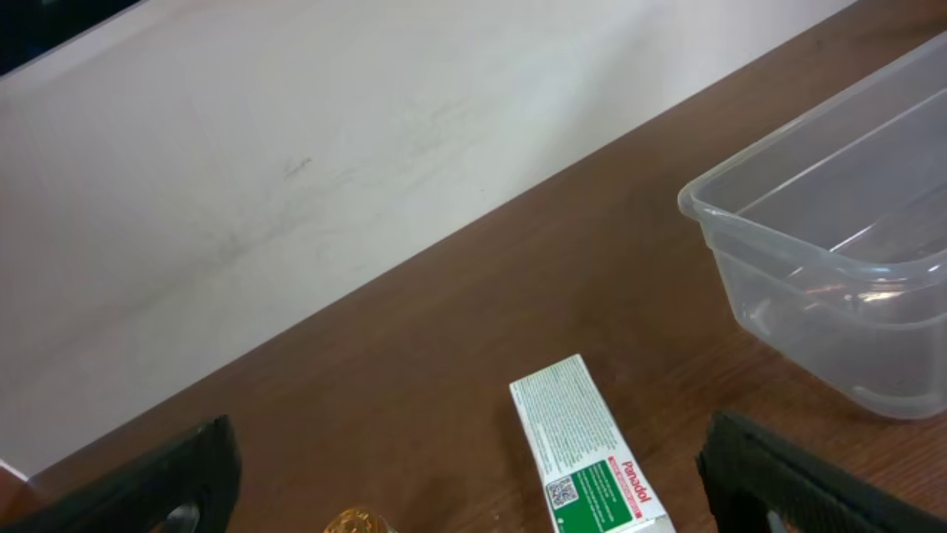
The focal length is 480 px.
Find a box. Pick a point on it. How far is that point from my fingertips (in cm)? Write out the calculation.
Where the fingertips would meet: pixel (471, 437), depth: about 9.5 cm
Box: pixel (600, 493), depth: about 23.0 cm
Ahead = object depth - fingertip depth = 23.0 - 9.5 = 13.5 cm
Right of the fingertips: about 6.1 cm
Down from the fingertips: about 7.5 cm
Straight-line distance = sqrt(ahead^2 + right^2 + down^2) = sqrt(13.5^2 + 6.1^2 + 7.5^2) = 16.6 cm
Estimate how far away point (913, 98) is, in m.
0.293
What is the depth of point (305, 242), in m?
0.600
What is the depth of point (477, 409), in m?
0.358
